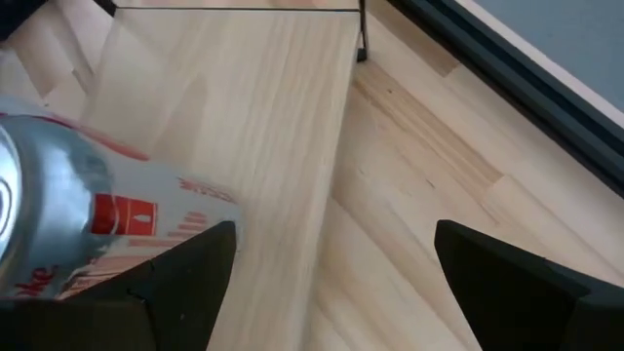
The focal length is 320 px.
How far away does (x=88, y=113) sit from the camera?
237 millimetres

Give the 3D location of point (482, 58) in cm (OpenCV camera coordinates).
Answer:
(11.4, -7.9, 20.6)

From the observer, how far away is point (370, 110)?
0.233 metres

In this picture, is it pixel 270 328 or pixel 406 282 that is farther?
pixel 406 282

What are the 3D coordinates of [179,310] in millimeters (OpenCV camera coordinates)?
(-29, 29, 69)

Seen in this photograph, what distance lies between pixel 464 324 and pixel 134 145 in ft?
0.811

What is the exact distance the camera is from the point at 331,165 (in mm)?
186

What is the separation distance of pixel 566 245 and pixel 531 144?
0.214 ft

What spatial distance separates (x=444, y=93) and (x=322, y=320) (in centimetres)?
17.9

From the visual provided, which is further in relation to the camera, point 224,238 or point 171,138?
point 171,138

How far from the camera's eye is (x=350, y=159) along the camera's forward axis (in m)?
0.228

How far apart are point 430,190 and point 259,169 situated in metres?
0.114

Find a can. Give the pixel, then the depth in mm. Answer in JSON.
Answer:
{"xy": [58, 224], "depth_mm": 76}

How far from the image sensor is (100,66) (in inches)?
9.54

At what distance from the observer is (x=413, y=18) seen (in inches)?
9.28

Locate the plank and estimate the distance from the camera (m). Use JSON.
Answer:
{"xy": [263, 116], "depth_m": 0.202}

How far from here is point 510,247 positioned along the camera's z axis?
82 mm

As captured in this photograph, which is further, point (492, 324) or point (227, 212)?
point (227, 212)

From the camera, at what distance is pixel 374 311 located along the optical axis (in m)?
0.205
